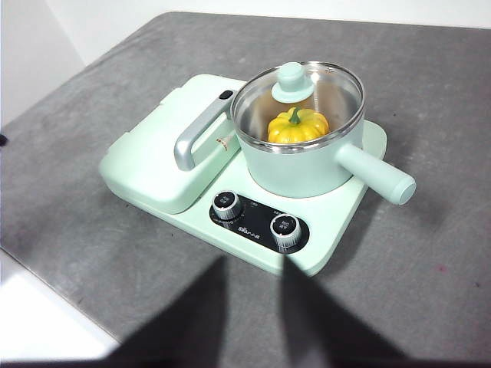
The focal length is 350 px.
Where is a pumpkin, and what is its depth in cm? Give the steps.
Pixel: (298, 126)
Edge pixels: (268, 125), (328, 125)
Size in pixels = 328 - 268 = 60 px
Physical size ~ 7.8 cm
Distance from the camera = focal length * physical size / size in pixels = 350 * 7.8 / 60 = 45.5 cm
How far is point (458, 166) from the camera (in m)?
0.470
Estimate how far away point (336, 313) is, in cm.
8.2
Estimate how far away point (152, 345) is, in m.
0.071
